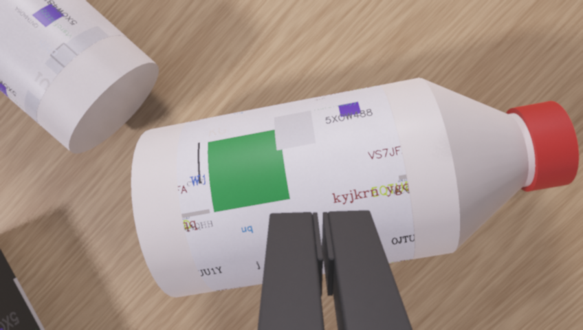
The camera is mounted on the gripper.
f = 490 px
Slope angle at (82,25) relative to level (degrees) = 53
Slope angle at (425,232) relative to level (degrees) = 32
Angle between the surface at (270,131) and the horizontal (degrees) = 46
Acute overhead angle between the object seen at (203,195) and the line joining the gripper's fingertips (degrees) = 9
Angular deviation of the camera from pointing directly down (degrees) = 8
